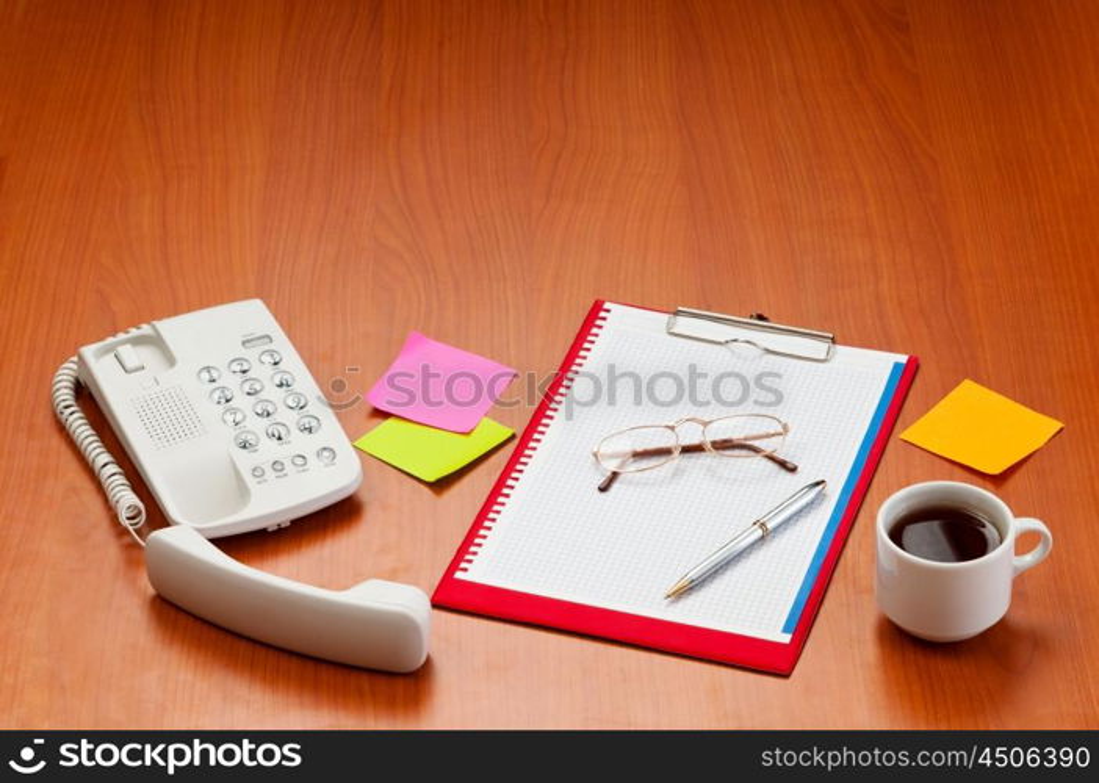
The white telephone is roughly 0.14 metres across.
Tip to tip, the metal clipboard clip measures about 0.11 metres.
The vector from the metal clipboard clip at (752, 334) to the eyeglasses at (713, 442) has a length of 0.12 metres.
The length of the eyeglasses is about 0.13 metres.
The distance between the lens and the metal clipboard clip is 1.82 metres.
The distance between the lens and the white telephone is 1.69 metres.
